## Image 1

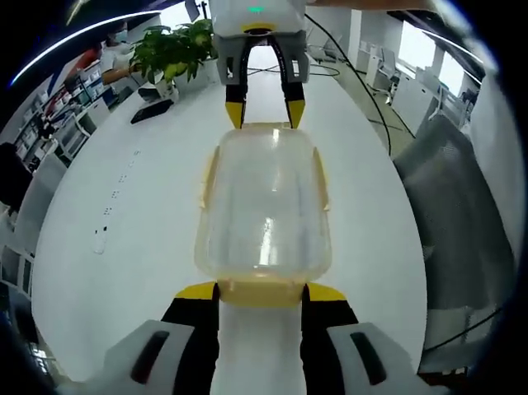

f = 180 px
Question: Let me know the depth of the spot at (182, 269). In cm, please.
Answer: 20.6 centimetres.

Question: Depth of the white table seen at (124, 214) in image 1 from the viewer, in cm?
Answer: 25.7 centimetres.

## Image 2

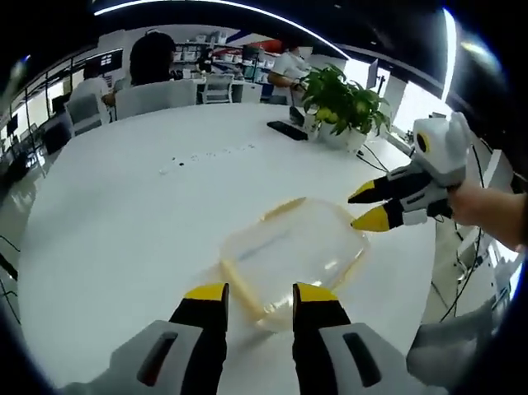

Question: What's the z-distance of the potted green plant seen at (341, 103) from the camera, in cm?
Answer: 49.0 centimetres.

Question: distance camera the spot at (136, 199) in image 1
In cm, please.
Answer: 27.2 centimetres.

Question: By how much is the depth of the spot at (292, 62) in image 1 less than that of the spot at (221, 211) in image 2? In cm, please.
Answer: 14.6 centimetres.

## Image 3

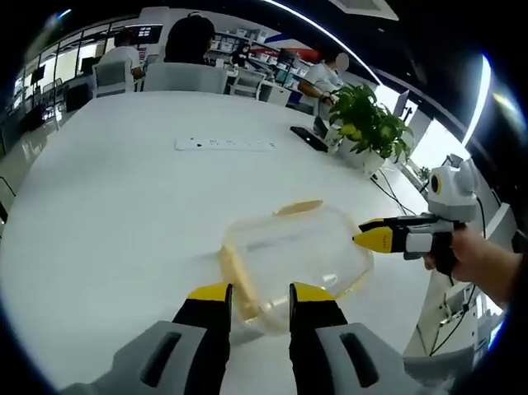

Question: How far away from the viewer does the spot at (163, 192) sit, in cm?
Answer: 23.5 centimetres.

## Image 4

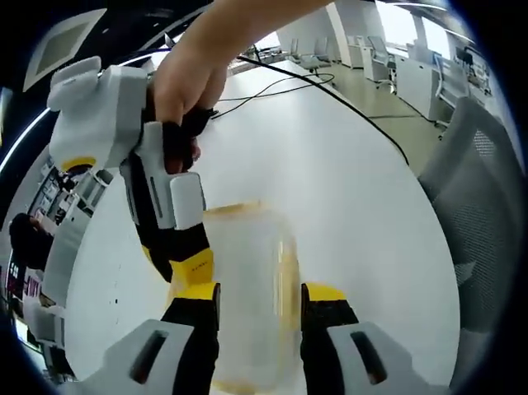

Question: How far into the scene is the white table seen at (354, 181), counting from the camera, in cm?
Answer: 23.0 centimetres.

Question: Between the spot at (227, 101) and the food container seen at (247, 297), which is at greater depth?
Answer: The spot at (227, 101).

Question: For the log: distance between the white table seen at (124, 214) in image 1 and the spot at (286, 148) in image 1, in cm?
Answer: 30.7 centimetres.

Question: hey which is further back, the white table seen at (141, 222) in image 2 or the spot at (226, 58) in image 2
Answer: The spot at (226, 58) in image 2.

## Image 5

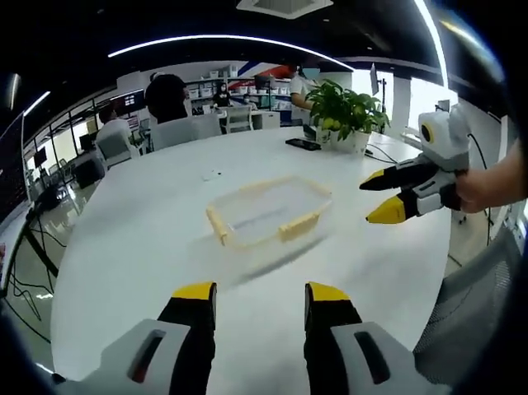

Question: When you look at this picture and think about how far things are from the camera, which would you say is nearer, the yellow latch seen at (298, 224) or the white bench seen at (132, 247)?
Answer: The yellow latch.

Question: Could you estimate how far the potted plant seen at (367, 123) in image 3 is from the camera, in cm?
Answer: 48.3 centimetres.

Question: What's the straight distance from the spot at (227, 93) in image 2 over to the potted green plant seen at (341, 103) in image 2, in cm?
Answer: 269.8 centimetres.

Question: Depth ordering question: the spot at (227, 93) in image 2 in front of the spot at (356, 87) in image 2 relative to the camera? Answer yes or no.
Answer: No.

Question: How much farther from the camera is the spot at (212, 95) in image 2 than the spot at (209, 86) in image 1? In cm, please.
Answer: 187.7 centimetres.

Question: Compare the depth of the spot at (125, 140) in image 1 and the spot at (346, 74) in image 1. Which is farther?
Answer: The spot at (346, 74) in image 1.

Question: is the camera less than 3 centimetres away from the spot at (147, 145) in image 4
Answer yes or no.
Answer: No.

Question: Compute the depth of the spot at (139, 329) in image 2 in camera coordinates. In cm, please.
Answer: 12.1 centimetres.

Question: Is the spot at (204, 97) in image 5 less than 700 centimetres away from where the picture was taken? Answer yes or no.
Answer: Yes.

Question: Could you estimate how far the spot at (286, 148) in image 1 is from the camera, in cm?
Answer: 18.2 centimetres.

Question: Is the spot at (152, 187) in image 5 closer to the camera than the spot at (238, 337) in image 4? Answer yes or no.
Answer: No.

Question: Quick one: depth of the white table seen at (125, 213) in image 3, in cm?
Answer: 18.6 centimetres.

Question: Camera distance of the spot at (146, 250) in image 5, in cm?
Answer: 25.2 centimetres.

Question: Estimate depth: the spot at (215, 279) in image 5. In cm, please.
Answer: 21.5 centimetres.

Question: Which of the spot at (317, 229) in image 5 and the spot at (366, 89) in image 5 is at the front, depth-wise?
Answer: The spot at (317, 229) in image 5.

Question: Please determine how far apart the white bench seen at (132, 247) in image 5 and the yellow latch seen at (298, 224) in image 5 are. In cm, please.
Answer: 29.5 centimetres.

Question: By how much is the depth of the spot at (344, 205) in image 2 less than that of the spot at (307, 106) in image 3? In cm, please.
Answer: 91.4 centimetres.

